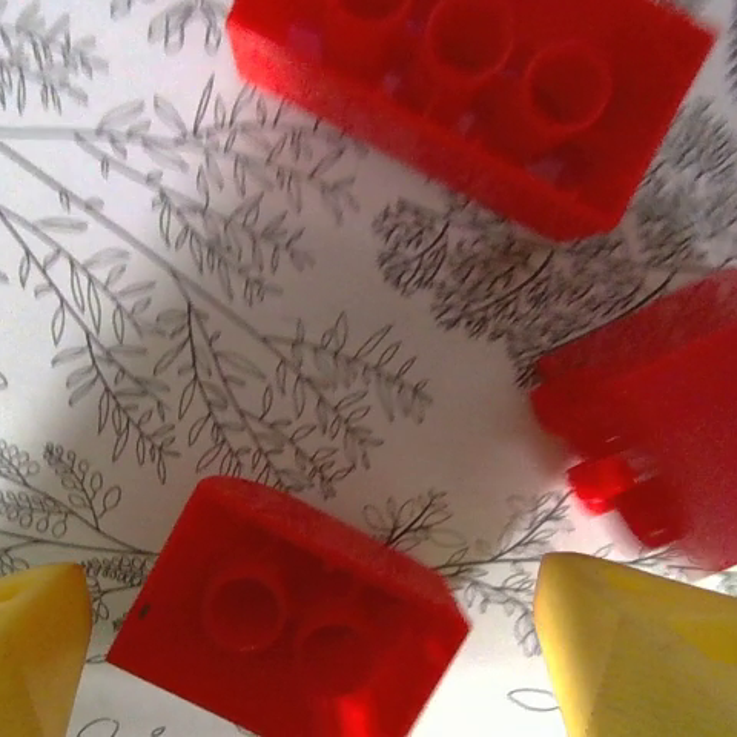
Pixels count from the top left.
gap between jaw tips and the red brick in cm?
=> 0.6
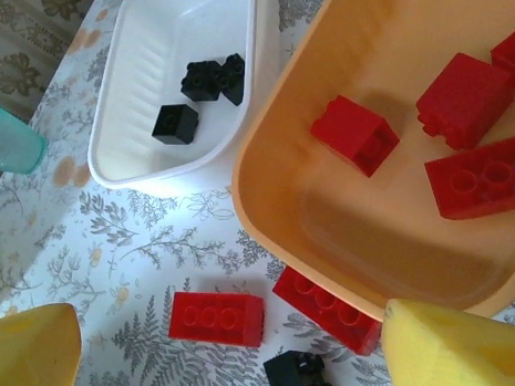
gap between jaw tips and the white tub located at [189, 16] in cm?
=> 42.3
